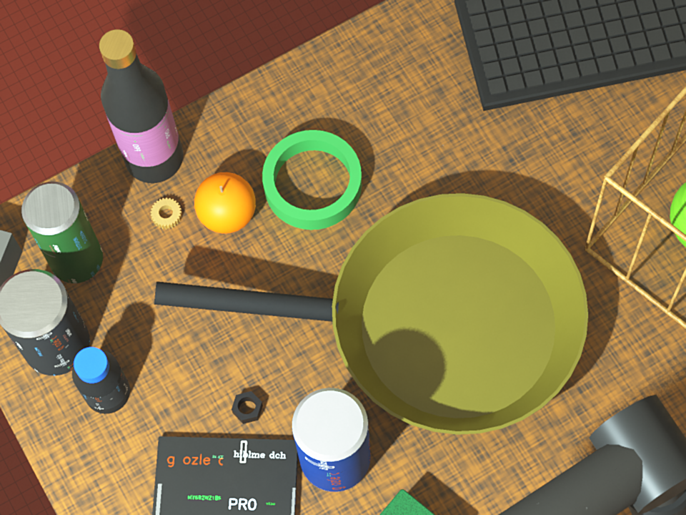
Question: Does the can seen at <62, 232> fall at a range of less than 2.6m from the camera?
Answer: Yes

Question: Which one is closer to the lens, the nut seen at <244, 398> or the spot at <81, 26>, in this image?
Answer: nut seen at <244, 398>

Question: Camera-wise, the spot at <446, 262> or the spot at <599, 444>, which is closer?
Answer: spot at <599, 444>

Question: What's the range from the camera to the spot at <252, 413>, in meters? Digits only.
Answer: 1.52

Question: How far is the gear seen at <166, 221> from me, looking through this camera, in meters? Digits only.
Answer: 1.60

